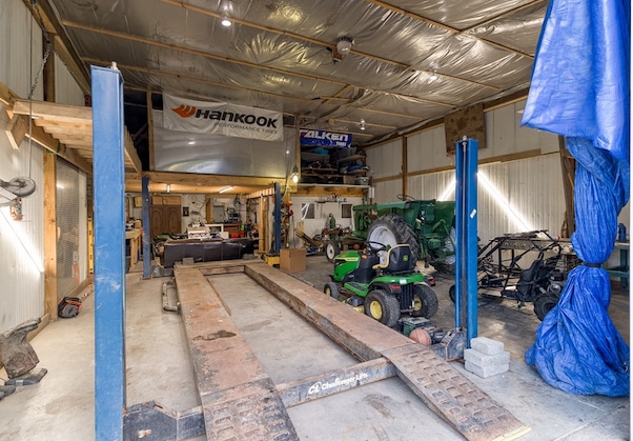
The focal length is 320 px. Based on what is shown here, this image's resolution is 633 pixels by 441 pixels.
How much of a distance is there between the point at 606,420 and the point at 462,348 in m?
1.09

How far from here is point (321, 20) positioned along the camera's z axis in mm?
5024

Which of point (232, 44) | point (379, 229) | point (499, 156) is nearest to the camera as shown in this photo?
point (232, 44)

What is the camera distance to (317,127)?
11524 mm

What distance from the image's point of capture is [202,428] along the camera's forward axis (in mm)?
2074

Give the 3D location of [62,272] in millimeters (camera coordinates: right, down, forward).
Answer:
(-3869, 784, 4867)

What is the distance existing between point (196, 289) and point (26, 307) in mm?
1981

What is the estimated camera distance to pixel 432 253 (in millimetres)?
7652

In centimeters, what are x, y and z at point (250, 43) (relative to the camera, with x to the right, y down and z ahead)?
(-120, -323, 578)

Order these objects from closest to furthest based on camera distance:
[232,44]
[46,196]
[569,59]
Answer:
[569,59] → [46,196] → [232,44]

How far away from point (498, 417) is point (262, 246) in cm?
791

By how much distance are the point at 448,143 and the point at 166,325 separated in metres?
8.99

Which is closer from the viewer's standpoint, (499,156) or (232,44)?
(232,44)

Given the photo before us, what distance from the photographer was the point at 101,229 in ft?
5.77

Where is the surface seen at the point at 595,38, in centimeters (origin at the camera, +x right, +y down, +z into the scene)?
(199, -130, 223)

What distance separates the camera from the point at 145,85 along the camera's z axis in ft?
26.1

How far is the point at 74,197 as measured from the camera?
5.69 metres

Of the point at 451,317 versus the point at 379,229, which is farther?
the point at 379,229

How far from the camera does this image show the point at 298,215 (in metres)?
12.8

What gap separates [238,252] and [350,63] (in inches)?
207

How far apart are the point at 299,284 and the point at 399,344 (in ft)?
8.63

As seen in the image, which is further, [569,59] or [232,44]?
[232,44]

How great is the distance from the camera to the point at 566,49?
7.58 ft
